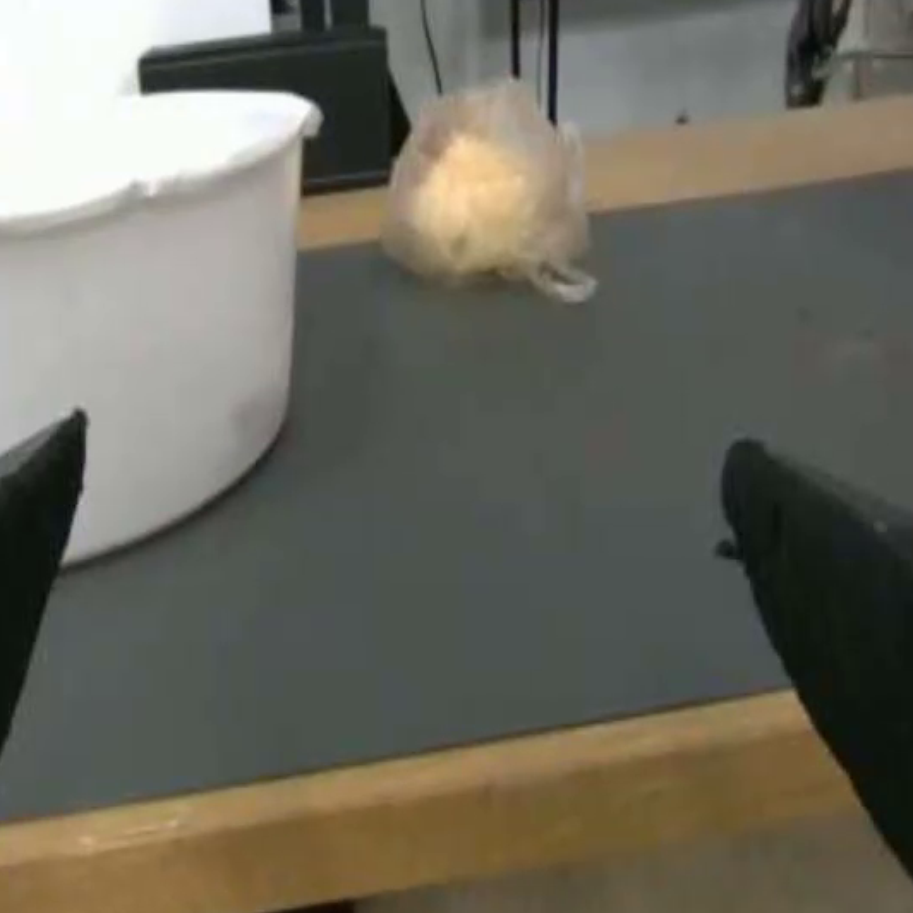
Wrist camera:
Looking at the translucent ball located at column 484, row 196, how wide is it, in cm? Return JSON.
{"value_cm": 10.8}
